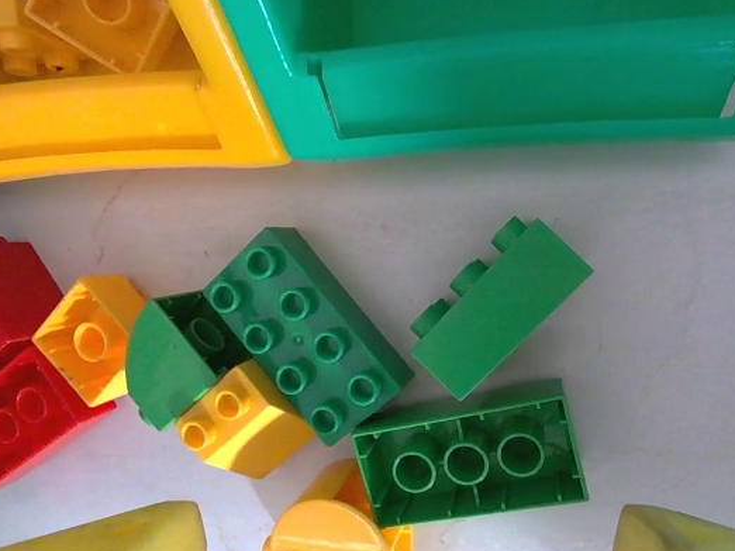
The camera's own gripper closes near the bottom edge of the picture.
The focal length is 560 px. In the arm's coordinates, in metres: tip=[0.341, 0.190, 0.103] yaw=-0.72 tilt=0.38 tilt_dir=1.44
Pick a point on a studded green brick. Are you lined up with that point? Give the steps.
Studded green brick: pixel (309, 334)
Going straight down, the gripper lands at: (461, 414)
Gap right in the picture ≈ -0.047 m
Gap up in the picture ≈ 0.021 m
Picture right, in the arm's axes = (cos(yaw), sin(yaw)) = (cos(-0.72), sin(-0.72)) = (0.752, -0.659)
Picture up, in the arm's axes = (-sin(yaw), cos(yaw)) = (0.659, 0.752)
Move = gap right × picture right + gap up × picture up = -0.047 × (0.752, -0.659) + 0.021 × (0.659, 0.752) = (-0.022, 0.047) m
Target = tip + move = (0.341, 0.190) + (-0.022, 0.047) = (0.319, 0.237) m
Distance to move = √((-0.022)² + 0.047²) = 0.052 m
Lined up (within 0.02 m)? 0.052 ≥ 0.02, so no
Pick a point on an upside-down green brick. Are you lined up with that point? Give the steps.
Upside-down green brick: pixel (470, 461)
Going straight down, the gripper lands at: (461, 414)
Gap right in the picture ≈ 0.003 m
Gap up in the picture ≈ -0.016 m
Picture right, in the arm's axes = (cos(yaw), sin(yaw)) = (cos(-0.72), sin(-0.72)) = (0.752, -0.659)
Picture up, in the arm's axes = (-sin(yaw), cos(yaw)) = (0.659, 0.752)
Move = gap right × picture right + gap up × picture up = 0.003 × (0.752, -0.659) + (-0.016) × (0.659, 0.752) = (-0.008, -0.014) m
Target = tip + move = (0.341, 0.190) + (-0.008, -0.014) = (0.333, 0.176) m
Distance to move = √((-0.008)² + (-0.014)²) = 0.016 m
Lined up (within 0.02 m)? 0.016 < 0.02, so yes
